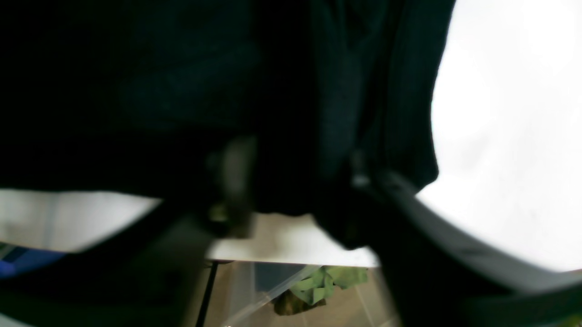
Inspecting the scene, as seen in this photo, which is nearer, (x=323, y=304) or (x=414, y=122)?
(x=414, y=122)

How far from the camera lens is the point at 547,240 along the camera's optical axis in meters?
0.158

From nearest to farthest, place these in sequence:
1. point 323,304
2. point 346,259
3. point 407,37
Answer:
point 407,37 < point 346,259 < point 323,304

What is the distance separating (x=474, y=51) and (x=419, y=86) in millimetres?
38

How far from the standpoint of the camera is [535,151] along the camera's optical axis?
138 mm

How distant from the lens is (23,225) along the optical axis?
12.0cm

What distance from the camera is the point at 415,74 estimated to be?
106mm

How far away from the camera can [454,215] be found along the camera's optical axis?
141 mm

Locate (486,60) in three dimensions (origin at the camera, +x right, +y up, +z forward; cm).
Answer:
(9.4, 5.0, 11.9)

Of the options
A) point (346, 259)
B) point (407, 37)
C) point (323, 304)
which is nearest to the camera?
point (407, 37)

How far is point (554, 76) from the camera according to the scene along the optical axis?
126 millimetres

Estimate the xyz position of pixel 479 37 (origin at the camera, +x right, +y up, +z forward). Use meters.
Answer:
(0.088, 0.059, 0.115)

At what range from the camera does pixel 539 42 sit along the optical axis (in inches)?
4.72

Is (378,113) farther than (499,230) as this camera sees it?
No

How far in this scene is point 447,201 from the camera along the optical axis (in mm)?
138

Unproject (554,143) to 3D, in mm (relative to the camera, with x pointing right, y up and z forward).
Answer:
(148, 11, 138)

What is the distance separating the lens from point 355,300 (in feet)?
3.098

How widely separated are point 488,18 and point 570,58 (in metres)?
0.055

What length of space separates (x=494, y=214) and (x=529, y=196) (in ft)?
0.079

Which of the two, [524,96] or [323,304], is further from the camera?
[323,304]

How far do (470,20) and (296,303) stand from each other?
1062 mm

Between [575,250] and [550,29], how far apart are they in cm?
14.9

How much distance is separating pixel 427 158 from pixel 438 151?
10 mm
